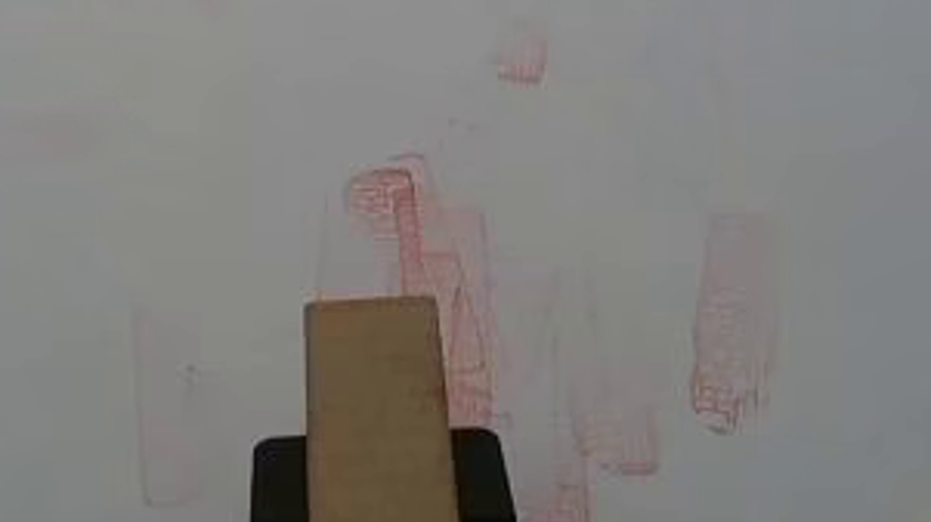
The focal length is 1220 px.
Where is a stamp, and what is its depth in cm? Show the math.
Position in the image: (375, 477)
Edges: (308, 506), (459, 498)
Apparent span = √((459 - 308)² + (506 - 498)²) = 151 px
True span ≈ 1.8 cm
Depth = focal length × true span / apparent span = 1220 × 1.8 / 151 = 14.5 cm
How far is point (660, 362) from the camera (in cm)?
19.3
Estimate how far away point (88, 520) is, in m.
0.181
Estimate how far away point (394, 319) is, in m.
0.162
